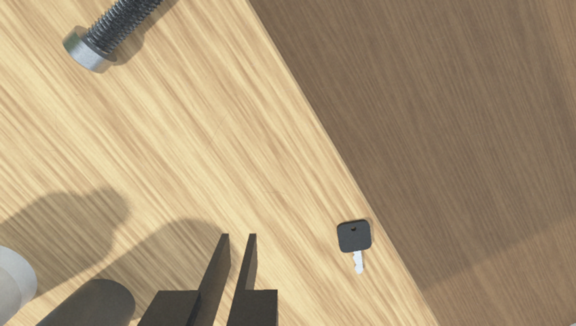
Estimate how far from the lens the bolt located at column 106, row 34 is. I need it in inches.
6.4 in
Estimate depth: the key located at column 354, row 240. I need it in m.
0.223 m
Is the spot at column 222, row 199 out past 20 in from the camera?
no
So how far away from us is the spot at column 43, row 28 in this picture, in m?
0.177 m
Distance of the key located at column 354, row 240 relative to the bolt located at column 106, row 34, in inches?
8.1 in
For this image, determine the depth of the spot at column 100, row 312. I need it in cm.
20.2 cm
